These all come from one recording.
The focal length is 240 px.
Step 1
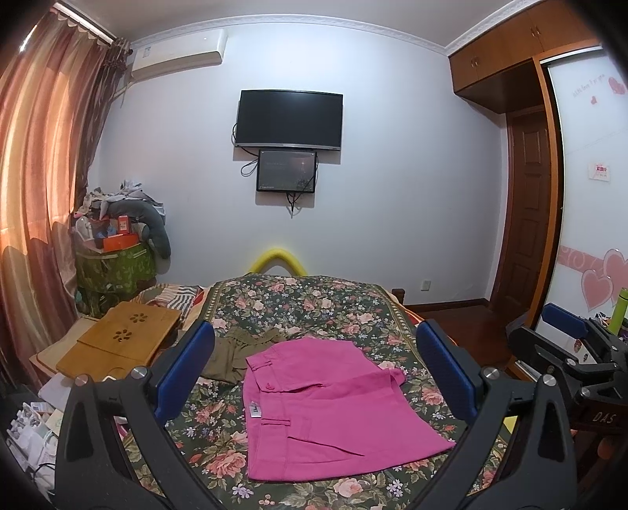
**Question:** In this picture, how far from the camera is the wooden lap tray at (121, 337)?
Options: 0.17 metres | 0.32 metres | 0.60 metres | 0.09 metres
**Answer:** 0.60 metres

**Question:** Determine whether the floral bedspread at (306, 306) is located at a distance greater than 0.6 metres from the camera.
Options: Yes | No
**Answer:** Yes

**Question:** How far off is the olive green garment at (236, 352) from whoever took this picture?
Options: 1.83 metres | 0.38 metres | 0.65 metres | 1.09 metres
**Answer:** 0.65 metres

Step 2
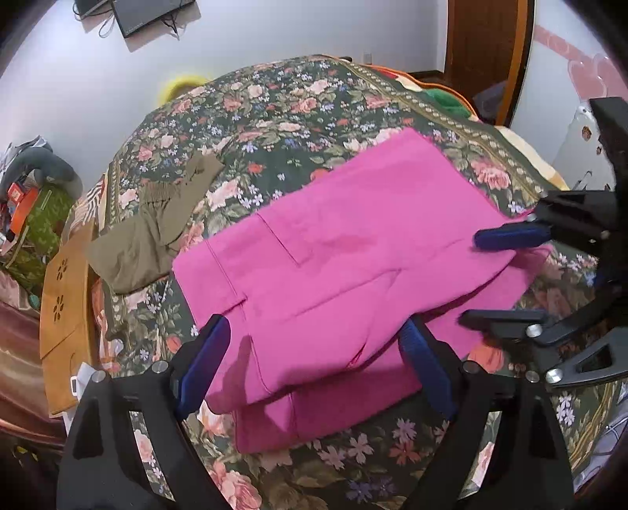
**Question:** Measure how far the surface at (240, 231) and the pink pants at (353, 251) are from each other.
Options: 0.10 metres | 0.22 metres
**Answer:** 0.10 metres

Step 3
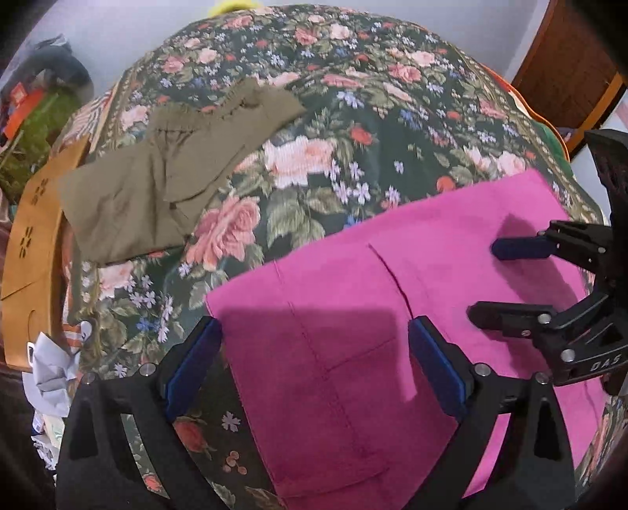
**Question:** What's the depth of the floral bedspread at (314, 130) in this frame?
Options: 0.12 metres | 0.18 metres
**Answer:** 0.18 metres

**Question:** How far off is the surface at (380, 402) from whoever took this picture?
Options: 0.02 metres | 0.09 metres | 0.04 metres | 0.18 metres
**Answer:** 0.09 metres

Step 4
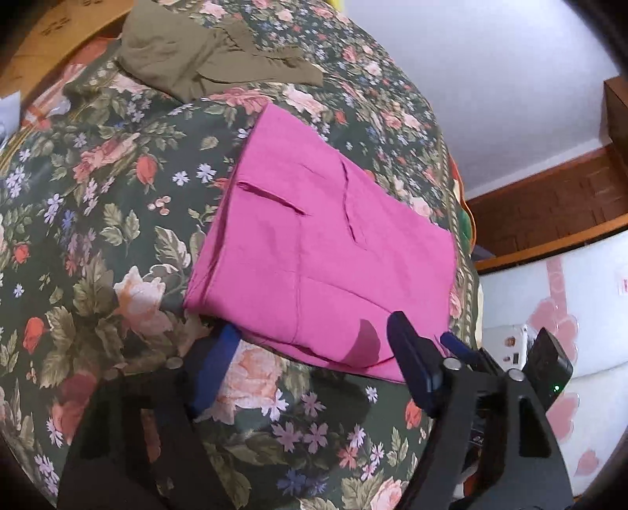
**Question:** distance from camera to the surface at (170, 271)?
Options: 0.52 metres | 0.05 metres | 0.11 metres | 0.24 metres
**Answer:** 0.11 metres

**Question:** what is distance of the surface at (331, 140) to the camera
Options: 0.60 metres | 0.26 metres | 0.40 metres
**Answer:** 0.26 metres

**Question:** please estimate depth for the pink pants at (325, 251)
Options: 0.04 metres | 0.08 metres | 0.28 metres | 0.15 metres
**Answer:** 0.15 metres

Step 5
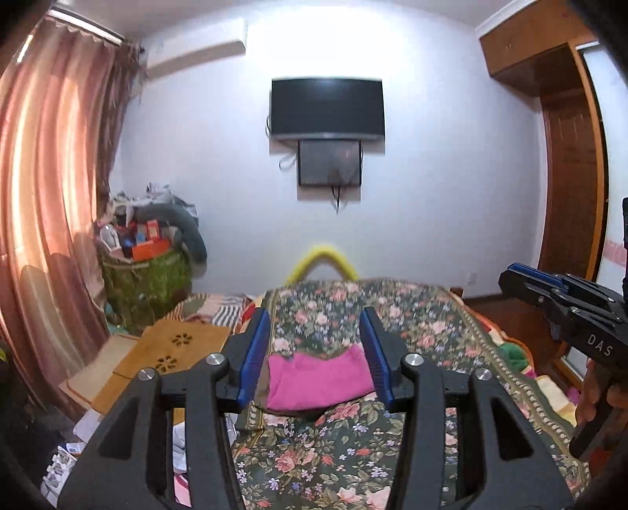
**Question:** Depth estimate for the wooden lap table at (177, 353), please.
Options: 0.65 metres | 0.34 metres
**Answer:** 0.65 metres

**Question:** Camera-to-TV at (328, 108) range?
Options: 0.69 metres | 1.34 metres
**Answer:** 1.34 metres

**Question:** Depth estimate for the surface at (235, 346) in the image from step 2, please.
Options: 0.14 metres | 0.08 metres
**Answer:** 0.14 metres

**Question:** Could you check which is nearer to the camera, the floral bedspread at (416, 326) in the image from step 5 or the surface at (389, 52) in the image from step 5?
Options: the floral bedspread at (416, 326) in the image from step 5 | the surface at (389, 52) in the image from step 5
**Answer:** the floral bedspread at (416, 326) in the image from step 5

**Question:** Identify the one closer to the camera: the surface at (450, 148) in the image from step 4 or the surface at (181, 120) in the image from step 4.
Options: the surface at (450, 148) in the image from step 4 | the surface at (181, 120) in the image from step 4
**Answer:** the surface at (181, 120) in the image from step 4

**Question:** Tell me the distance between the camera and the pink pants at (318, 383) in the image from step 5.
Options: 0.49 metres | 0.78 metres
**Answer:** 0.49 metres

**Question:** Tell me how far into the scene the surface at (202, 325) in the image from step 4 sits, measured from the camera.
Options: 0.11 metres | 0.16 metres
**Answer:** 0.11 metres

